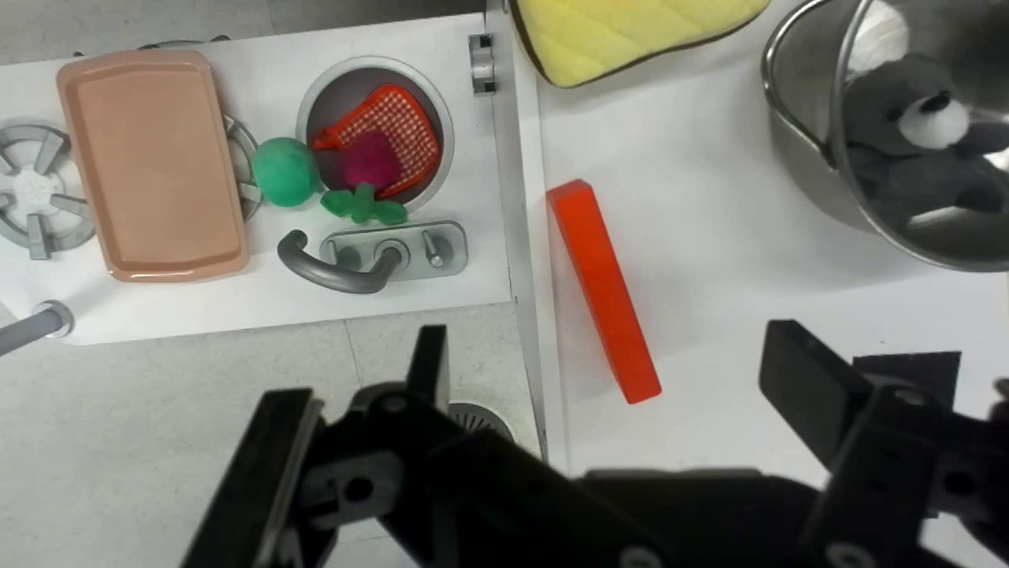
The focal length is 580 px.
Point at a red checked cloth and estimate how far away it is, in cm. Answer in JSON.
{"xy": [390, 113], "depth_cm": 62.3}
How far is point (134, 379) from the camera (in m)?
1.140
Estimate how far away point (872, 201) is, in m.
0.226
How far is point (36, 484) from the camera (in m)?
1.199
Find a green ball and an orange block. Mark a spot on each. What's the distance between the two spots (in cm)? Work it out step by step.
Green ball: pixel (285, 168), depth ≈ 55.1 cm
Orange block: pixel (572, 198), depth ≈ 21.8 cm
Gap in the image plane ≈ 24.6 cm
Depth gap = 55.1 - 21.8 = 33.3 cm
Distance = √(gap in the image plane² + depth gap²) = √(24.6² + 33.3²) = 41.4 cm
